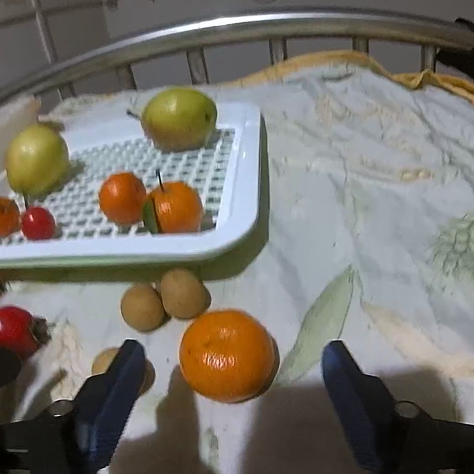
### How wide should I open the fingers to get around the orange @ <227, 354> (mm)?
Approx. 43 millimeters.

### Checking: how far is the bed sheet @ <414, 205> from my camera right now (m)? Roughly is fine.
Approx. 0.21 meters.

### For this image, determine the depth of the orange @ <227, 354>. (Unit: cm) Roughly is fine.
Approx. 12 centimeters.

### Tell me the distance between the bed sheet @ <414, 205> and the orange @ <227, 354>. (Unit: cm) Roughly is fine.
Approx. 18 centimeters.

